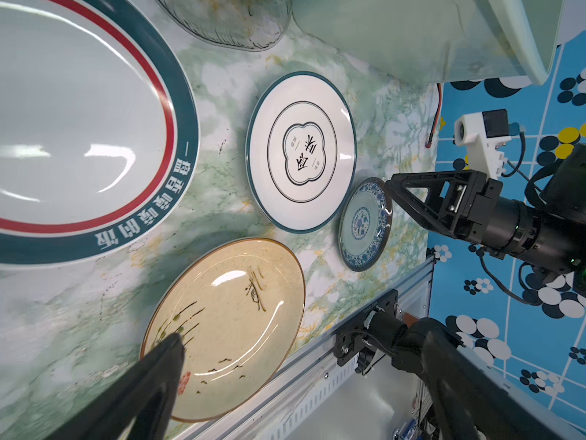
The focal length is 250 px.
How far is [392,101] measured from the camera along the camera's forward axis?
437mm

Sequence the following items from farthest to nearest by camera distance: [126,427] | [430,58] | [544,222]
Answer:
[430,58]
[544,222]
[126,427]

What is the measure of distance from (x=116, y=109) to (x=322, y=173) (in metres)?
0.242

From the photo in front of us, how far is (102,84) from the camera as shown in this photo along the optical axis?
0.588 ft

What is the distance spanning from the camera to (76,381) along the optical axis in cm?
20.8

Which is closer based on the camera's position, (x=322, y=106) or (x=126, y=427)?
(x=126, y=427)

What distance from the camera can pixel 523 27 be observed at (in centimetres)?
19.4

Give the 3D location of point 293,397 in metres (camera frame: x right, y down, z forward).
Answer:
(0.002, 0.258, 0.397)

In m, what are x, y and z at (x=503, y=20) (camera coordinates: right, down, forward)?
(0.162, -0.144, 0.178)

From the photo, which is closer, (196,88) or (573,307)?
(196,88)

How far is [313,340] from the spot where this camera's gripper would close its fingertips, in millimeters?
341

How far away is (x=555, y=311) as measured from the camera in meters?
0.535

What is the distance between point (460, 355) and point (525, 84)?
683 mm

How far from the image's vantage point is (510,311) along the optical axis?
597 mm

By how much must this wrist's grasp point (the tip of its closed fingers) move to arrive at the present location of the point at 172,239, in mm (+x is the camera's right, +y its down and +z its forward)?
(-116, -29, 137)

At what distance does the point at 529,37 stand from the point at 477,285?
1.942 ft

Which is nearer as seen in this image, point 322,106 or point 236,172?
point 236,172

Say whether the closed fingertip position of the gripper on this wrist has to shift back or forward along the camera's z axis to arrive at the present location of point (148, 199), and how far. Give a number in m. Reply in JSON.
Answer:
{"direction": "forward", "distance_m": 0.112}

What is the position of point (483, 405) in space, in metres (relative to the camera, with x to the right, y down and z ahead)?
(0.051, 0.046, 0.067)

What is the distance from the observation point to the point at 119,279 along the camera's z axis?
0.213m

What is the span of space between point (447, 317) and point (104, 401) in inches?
32.83

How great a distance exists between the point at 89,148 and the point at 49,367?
157mm

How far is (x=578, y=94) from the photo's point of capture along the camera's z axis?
0.449 meters

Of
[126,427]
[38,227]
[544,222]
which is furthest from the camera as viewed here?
[544,222]

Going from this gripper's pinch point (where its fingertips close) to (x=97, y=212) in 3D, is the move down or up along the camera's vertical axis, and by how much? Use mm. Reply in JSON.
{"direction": "up", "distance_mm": 52}

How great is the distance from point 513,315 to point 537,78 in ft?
1.769

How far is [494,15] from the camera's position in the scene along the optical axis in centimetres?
17.5
